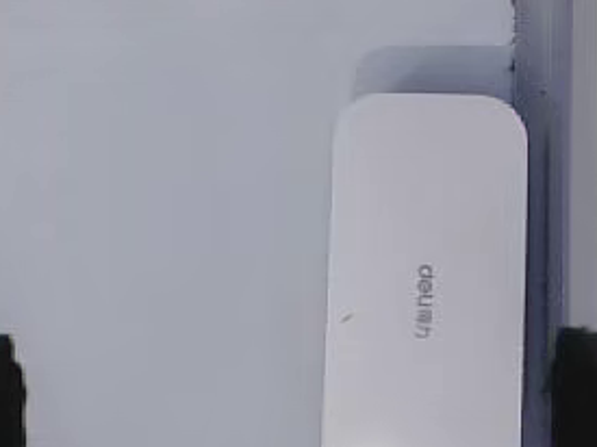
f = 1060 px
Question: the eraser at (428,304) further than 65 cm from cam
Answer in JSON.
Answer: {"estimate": false}

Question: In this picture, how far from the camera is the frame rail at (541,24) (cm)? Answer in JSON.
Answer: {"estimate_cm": 35.9}

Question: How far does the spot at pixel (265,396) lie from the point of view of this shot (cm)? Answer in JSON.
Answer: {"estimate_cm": 37.0}

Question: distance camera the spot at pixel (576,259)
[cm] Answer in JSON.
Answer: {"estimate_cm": 36.2}

